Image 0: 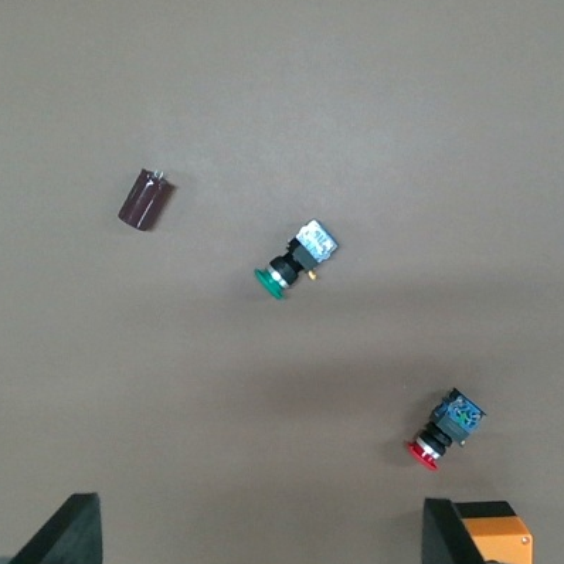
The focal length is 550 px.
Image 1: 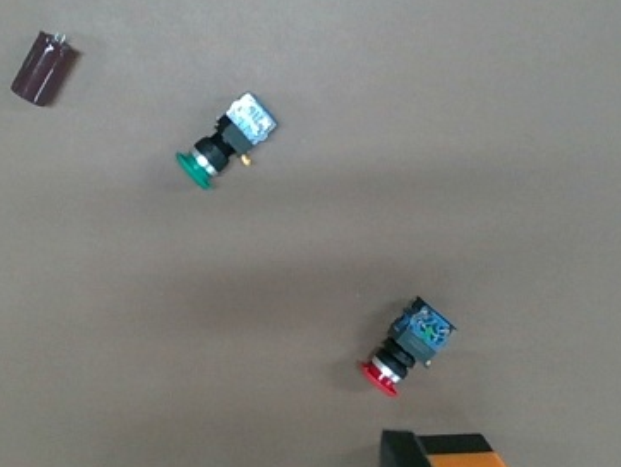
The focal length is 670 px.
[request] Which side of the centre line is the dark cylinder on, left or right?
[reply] left
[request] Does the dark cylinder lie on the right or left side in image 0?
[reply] left
